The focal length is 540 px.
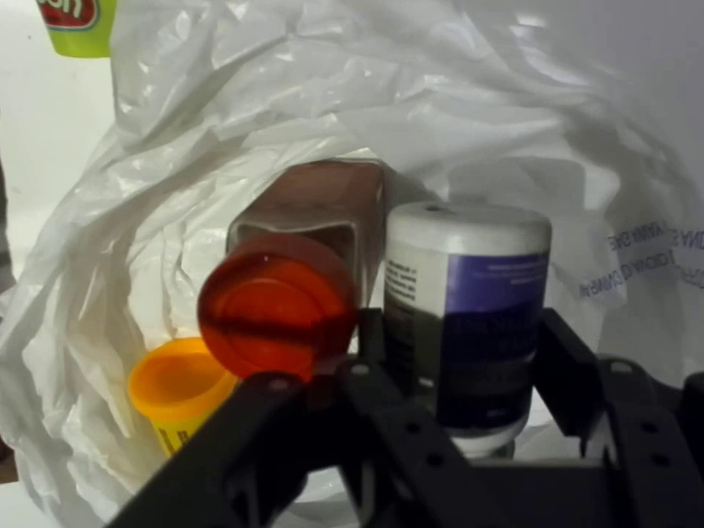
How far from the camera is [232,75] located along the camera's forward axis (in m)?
0.169

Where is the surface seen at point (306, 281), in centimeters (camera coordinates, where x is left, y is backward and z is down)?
(1.2, -14.1, 0.5)

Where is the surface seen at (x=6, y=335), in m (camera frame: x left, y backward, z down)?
(0.152, -0.239, 0.031)

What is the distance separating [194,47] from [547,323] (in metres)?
0.132

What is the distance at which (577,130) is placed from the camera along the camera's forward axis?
194 millimetres

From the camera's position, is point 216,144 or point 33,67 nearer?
point 216,144

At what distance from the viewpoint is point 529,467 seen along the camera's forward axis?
0.095 metres

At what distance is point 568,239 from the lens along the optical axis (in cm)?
22.2

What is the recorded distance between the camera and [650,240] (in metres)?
0.199

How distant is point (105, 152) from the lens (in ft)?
0.623

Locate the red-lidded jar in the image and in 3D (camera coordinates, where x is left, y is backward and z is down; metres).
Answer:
[314, 212], at (0.012, -0.170, -0.016)

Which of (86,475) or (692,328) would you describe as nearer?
(692,328)

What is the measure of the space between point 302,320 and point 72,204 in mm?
108

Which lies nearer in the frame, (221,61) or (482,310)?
(482,310)

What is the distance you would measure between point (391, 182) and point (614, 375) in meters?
0.123

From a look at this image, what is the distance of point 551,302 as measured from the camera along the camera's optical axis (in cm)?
23.6

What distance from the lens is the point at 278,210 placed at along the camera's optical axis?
172mm

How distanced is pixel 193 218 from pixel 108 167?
0.069m
